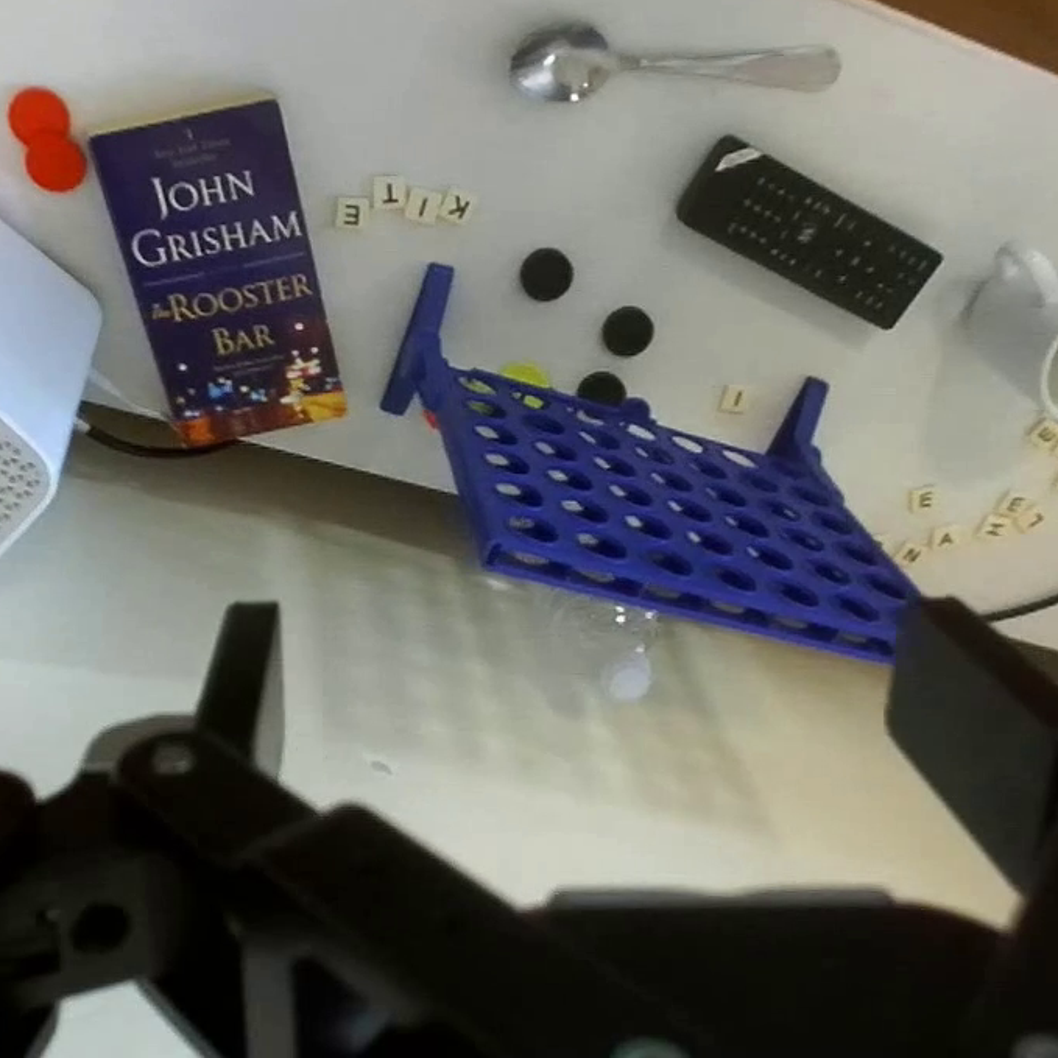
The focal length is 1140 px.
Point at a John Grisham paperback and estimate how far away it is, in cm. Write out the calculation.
Pixel: (222, 271)
Edge pixels: (182, 118), (254, 434)
Apparent size = √((254 - 182)² + (434 - 118)²) = 324 px
Real size ≈ 18.9 cm
Depth = focal length · real size / apparent size = 1140 · 18.9 / 324 = 66.5 cm
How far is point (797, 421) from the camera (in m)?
0.756
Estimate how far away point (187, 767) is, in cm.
11.4
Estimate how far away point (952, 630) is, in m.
0.144
